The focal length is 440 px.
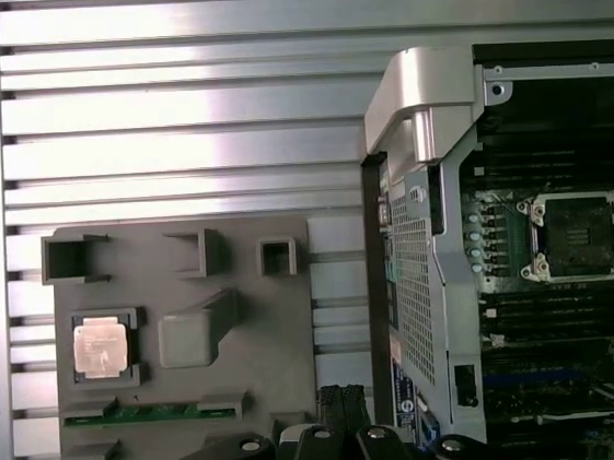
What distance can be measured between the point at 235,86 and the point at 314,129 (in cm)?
7.8

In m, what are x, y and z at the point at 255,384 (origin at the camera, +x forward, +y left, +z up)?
(0.366, 0.043, -0.131)

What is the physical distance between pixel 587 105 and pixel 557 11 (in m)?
0.16

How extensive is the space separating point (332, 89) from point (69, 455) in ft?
1.22

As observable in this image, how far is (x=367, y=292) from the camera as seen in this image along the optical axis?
0.37 meters

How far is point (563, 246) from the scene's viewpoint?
355mm

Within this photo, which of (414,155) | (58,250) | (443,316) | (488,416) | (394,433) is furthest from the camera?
(58,250)

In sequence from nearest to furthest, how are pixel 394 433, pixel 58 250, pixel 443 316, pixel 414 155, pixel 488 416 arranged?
pixel 394 433 < pixel 443 316 < pixel 414 155 < pixel 488 416 < pixel 58 250

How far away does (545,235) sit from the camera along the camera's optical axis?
1.164 feet

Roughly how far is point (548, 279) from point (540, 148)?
0.361 ft

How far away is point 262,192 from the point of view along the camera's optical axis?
377 millimetres

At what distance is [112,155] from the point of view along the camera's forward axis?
1.244 feet

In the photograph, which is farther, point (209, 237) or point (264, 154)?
point (264, 154)

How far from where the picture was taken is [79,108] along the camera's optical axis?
1.250ft

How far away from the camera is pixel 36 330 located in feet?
1.23

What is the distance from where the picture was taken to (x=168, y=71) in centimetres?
38.1

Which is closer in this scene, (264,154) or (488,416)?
(488,416)

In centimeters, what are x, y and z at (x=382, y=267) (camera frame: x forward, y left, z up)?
(35.7, -6.2, -3.1)

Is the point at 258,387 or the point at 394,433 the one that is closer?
the point at 394,433

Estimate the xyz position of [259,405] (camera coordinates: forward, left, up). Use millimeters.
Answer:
(365, 40, -149)

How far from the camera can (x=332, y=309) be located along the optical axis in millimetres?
373

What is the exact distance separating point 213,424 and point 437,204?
0.27 m

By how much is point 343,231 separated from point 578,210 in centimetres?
19.7
